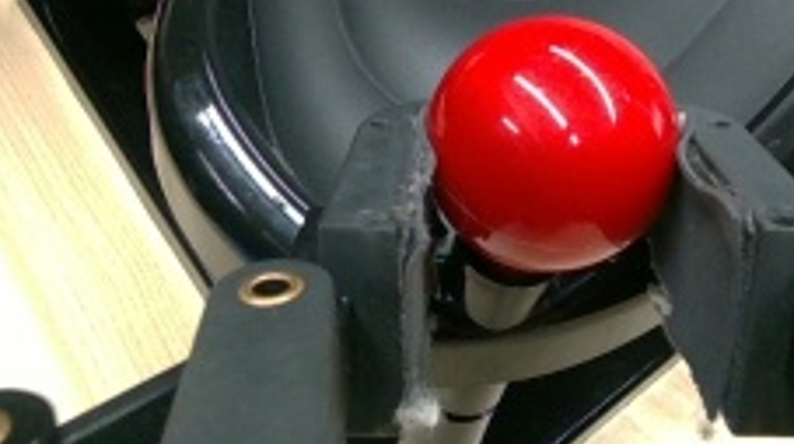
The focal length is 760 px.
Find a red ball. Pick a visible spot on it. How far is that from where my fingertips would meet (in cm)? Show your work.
Where the fingertips would meet: at (537, 180), depth ≈ 11.2 cm
Red ball: at (554, 127), depth ≈ 8.4 cm
Ahead = object depth − fingertip depth = 8.4 − 11.2 = -2.8 cm
Right of the fingertips ≈ 0.0 cm
Down from the fingertips ≈ -0.8 cm
Distance = √(ahead² + right² + down²) = √((-2.8)² + 0.0² + (-0.8)²) = 2.9 cm
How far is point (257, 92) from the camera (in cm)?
13.8
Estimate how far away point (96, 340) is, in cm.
21.3
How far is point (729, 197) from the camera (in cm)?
7.9
